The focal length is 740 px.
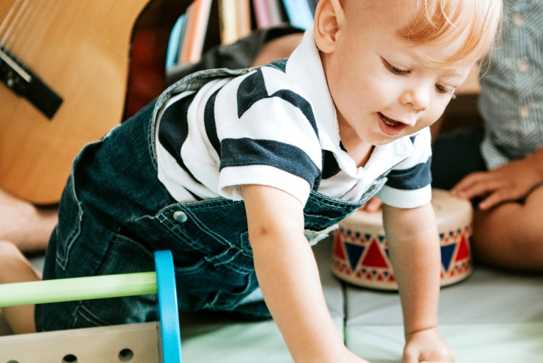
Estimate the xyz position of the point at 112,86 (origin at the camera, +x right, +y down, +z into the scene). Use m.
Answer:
(-0.23, -0.14, 1.12)

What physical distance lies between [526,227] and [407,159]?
31 centimetres

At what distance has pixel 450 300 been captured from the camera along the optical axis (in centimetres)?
97

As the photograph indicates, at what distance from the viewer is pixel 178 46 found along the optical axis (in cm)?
153

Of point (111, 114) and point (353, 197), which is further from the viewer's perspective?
point (111, 114)

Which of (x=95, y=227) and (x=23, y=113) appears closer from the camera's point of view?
(x=95, y=227)

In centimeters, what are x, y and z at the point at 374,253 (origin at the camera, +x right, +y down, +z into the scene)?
(14, 10, 102)

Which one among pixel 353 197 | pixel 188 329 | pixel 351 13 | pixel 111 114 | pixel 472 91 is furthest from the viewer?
pixel 472 91

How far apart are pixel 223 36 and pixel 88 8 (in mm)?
467

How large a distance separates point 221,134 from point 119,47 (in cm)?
48

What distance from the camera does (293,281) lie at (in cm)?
59

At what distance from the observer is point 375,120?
2.15 feet

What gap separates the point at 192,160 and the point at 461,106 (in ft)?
2.82

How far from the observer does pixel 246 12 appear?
1.55 meters

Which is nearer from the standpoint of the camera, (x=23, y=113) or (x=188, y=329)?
(x=188, y=329)

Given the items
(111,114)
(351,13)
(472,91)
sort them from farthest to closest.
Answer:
(472,91) > (111,114) > (351,13)

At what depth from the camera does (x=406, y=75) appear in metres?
0.63

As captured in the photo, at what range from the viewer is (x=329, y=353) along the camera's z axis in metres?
0.56

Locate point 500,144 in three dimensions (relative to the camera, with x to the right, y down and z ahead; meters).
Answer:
(0.38, -0.06, 1.21)

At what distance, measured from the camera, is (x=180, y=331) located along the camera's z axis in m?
0.97

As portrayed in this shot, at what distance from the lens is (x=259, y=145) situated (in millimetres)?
627

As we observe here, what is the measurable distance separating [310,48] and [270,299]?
0.79 feet

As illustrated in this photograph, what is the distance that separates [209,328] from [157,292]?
0.25 meters
